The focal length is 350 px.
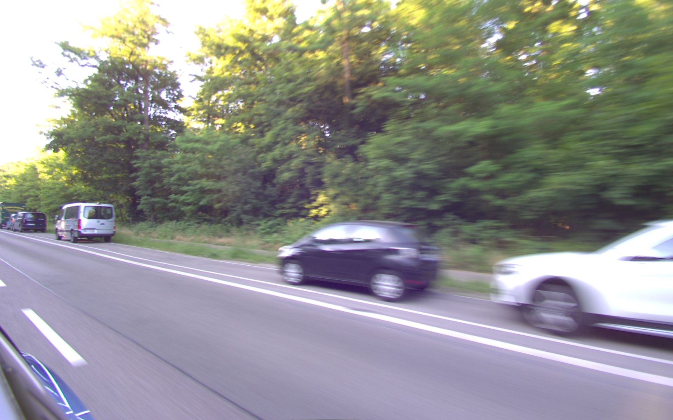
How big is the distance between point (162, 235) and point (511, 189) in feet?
76.1

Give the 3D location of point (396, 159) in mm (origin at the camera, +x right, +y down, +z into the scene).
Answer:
(3017, -2212, 16036)

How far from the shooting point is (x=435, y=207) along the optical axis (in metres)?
12.6

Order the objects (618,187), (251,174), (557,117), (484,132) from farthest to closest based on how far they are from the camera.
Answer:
(251,174), (484,132), (557,117), (618,187)

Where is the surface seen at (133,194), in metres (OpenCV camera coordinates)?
(-19.75, -1.43, 34.85)

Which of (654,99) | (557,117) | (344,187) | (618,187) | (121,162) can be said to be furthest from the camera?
(121,162)

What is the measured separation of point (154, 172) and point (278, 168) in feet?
43.3

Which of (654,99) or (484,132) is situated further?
(484,132)

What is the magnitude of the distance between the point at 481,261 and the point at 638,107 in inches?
226

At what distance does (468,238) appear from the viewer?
12.1m

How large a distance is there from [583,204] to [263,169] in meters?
13.7

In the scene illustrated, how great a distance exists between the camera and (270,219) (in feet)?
64.6

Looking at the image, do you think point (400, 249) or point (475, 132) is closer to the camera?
point (400, 249)

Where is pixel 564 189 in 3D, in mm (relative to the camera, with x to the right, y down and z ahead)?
(5988, -492, 8996)

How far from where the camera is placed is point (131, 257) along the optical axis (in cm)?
1409

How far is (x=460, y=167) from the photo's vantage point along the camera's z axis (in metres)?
13.9

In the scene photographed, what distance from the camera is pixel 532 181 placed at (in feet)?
37.0

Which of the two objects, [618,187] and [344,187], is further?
[344,187]

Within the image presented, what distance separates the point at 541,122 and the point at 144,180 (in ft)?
94.4

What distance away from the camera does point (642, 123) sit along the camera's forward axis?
32.0 feet

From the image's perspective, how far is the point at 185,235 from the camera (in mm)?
24695

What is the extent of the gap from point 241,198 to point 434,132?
473 inches

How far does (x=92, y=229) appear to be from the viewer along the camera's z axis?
20.5 metres
